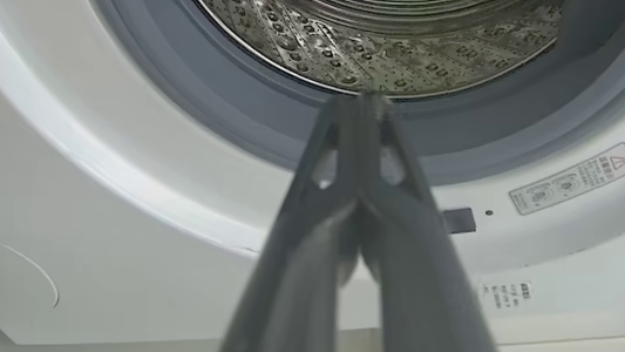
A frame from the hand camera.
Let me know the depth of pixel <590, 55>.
Estimated at 33.3 centimeters.
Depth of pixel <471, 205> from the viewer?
About 40.6 centimeters.
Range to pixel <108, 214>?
It's roughly 44.5 centimeters from the lens.
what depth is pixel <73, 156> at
Pixel <73, 156> sits about 40.9 centimeters away.
